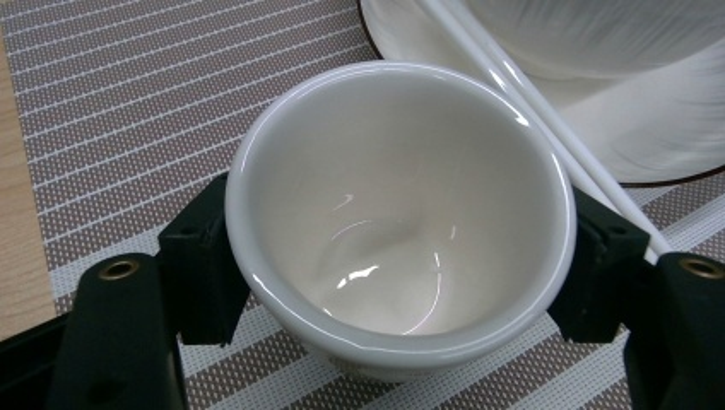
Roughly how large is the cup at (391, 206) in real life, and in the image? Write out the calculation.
Physical size ≈ 7.2 cm
Edge pixels: (287, 93), (512, 337)
Size in pixels = √((512 − 287)² + (337 − 93)²) = 332 px
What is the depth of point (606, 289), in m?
0.077
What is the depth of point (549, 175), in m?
0.084
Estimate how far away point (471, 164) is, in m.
0.102
